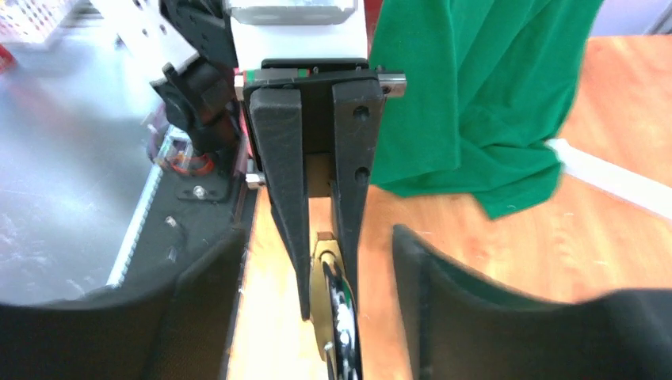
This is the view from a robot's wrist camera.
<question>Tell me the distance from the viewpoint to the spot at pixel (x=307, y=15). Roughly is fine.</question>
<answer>Around 13 centimetres.</answer>
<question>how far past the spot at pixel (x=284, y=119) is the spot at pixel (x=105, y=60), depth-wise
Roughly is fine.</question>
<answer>Roughly 48 centimetres farther from the camera.</answer>
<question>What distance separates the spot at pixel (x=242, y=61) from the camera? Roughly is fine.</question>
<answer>I'd say 15 centimetres.</answer>
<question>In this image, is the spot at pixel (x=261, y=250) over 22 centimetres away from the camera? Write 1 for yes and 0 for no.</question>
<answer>1</answer>
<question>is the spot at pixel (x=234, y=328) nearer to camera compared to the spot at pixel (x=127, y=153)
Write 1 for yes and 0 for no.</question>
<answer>1</answer>
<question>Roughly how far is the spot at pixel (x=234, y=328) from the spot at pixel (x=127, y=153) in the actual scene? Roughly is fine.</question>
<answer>31 centimetres</answer>
